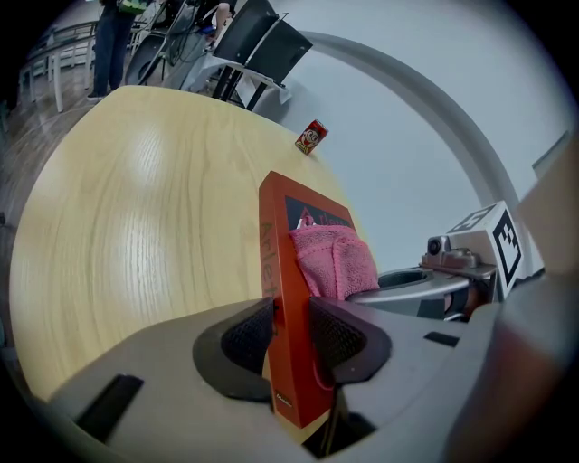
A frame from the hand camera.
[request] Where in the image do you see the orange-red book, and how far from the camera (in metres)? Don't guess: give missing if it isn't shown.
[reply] <281, 272>, 0.104 metres
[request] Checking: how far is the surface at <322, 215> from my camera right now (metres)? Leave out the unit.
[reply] 0.181
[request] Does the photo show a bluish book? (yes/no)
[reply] no
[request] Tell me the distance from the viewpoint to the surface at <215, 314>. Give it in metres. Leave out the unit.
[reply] 0.078
